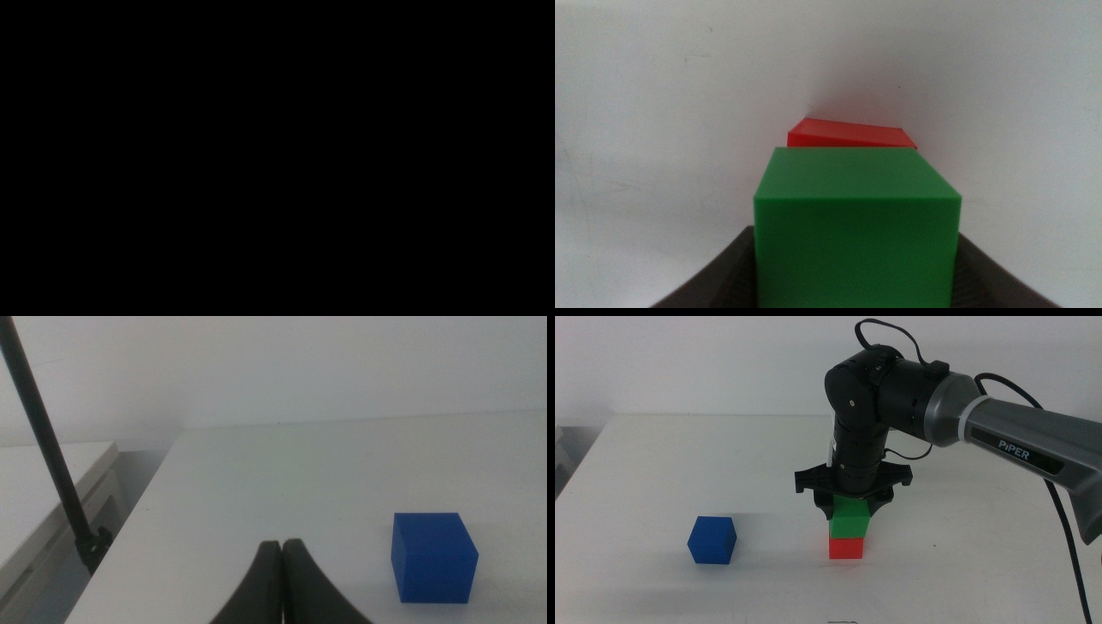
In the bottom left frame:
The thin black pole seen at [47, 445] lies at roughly 0.404 m from the camera.
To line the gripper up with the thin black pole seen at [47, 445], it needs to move 0.238 m left.
